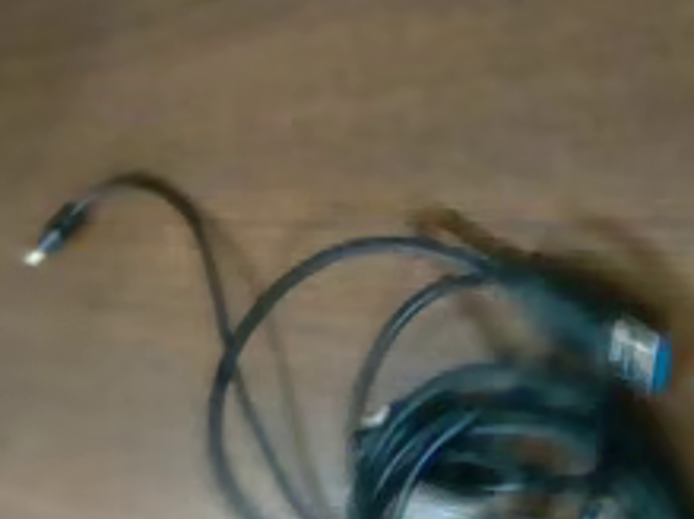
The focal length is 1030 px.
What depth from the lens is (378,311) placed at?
0.284 m

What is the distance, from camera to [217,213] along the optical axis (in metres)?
0.344

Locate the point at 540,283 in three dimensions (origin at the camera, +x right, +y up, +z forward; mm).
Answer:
(45, -6, 237)

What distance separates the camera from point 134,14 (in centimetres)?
38.6

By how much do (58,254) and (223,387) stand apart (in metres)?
0.124

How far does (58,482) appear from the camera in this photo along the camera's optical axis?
0.433m

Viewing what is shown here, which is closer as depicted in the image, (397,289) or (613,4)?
(613,4)

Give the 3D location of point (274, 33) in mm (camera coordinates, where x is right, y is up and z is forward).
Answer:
(-20, 67, 323)

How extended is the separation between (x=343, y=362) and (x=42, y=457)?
201 mm

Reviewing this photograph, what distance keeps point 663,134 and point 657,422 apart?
0.062 m

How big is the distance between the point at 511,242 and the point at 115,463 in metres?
0.211

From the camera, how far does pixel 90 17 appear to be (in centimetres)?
41.0

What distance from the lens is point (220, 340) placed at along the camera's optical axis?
13.47 inches

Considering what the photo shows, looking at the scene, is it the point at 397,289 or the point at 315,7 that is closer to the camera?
the point at 397,289

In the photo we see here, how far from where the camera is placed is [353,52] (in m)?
0.294

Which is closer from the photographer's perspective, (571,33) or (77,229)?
(571,33)

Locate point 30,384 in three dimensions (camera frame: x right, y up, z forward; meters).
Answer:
(-0.132, -0.054, 0.453)

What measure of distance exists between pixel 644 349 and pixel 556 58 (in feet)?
0.236

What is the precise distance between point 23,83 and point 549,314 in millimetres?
295

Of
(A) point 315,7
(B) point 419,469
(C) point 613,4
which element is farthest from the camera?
(A) point 315,7

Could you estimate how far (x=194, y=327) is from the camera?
0.354m

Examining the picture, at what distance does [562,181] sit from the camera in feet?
0.777

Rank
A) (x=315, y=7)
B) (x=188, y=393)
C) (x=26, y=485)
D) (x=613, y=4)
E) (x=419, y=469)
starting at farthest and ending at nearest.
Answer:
(x=26, y=485)
(x=188, y=393)
(x=315, y=7)
(x=419, y=469)
(x=613, y=4)
